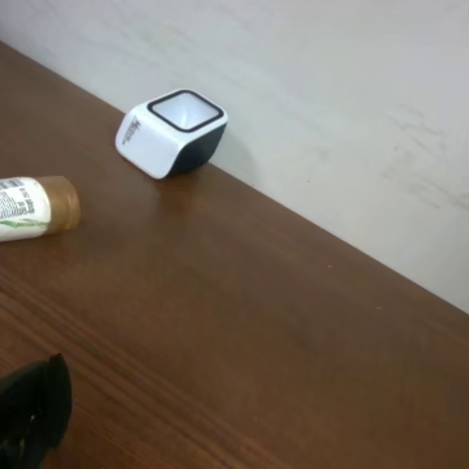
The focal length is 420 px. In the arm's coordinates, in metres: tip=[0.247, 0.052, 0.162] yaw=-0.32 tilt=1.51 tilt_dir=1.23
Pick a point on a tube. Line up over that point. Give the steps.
Tube: at (9, 209)
Spot straight below the gripper: below the picture
Offset right in the picture ≈ -0.150 m
Offset up in the picture ≈ 0.206 m
Picture right, in the arm's axes = (cos(yaw), sin(yaw)) = (cos(-0.32), sin(-0.32)) = (0.949, -0.315)
Picture up, in the arm's axes = (-sin(yaw), cos(yaw)) = (0.315, 0.949)
Move = offset right × picture right + offset up × picture up = -0.150 × (0.949, -0.315) + 0.206 × (0.315, 0.949) = (-0.077, 0.243) m
New position = tip + move = (0.247, 0.052) + (-0.077, 0.243) = (0.170, 0.295) m
Length of the move = √((-0.077)² + 0.243²) = 0.255 m
Already lined up (within 0.02 m)? 0.255 ≥ 0.02, so no
